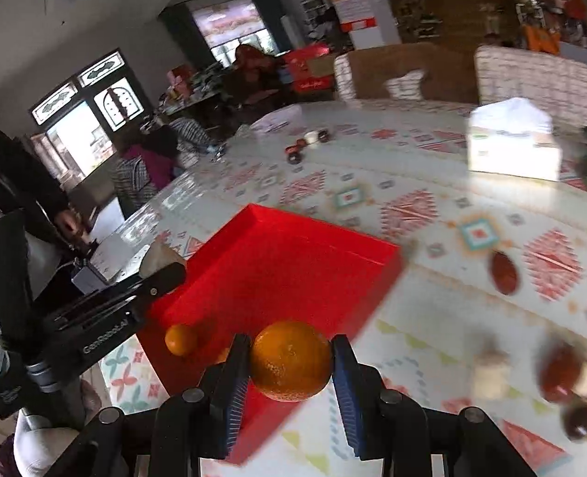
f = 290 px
* **point column 135, row 110 depth estimate (m):** 4.11
* **point column 403, row 318 distance from point column 77, row 100 (m):** 5.53
* **point column 135, row 110 ↔ point column 177, row 131 distance (m):** 4.20
* **point column 403, row 318 vs point column 194, row 37 nearer:** point column 403, row 318
